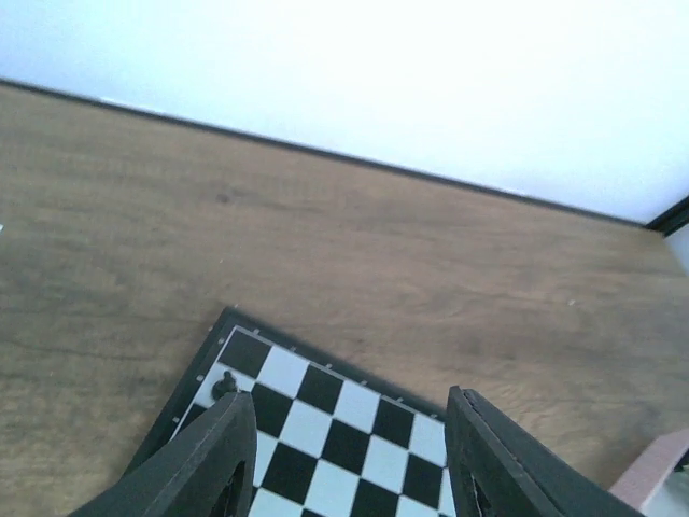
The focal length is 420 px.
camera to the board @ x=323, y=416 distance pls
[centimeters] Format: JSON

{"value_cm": 31.1}

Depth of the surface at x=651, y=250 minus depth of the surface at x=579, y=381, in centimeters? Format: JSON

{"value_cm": 22.8}

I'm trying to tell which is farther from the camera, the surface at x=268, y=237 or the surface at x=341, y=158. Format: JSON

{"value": "surface at x=341, y=158"}

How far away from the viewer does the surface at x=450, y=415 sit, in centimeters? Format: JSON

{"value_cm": 9.1}

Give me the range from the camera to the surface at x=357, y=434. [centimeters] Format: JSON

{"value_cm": 31.3}

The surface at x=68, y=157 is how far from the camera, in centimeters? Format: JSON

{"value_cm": 37.5}

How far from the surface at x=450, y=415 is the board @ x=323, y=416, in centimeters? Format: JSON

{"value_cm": 23.7}

